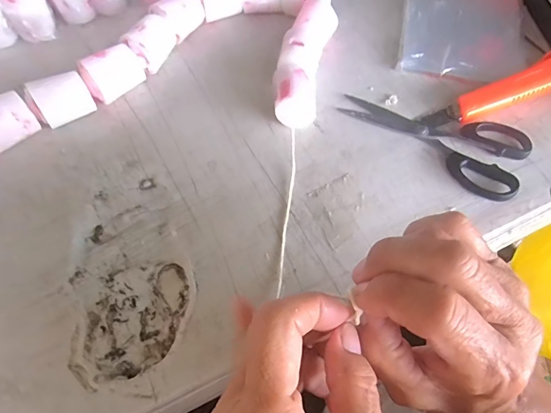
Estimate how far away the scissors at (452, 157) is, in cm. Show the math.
Opposite edges: (344, 97), (527, 156)
Real span across the line of sight ≈ 17.4 cm
Apparent span = √((527 − 344)² + (156 − 97)²) = 192 px
Focal length ≈ 410 px
Distance from the camera = focal length × real span / apparent span = 410 × 17.4 / 192 = 37.2 cm
